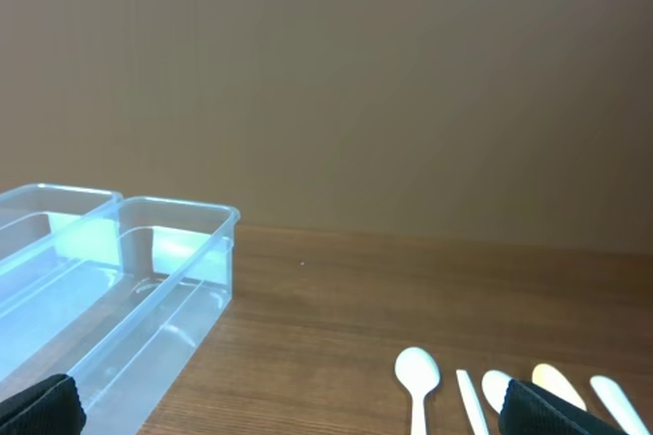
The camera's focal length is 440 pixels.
Q1. Compare the spoon at pixel 418,374 and the container at pixel 131,320: which is nearer the fingertips? Answer in a sentence.
A1. Of the spoon at pixel 418,374 and the container at pixel 131,320, the fingers are closer to the container.

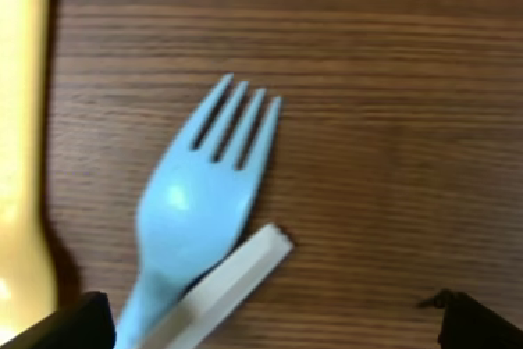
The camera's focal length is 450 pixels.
Q2. Compare the yellow utensil and the fork at pixel 199,195: which is nearer the fingertips? Answer in a sentence.
A2. Of the yellow utensil and the fork at pixel 199,195, the fingers are closer to the fork.

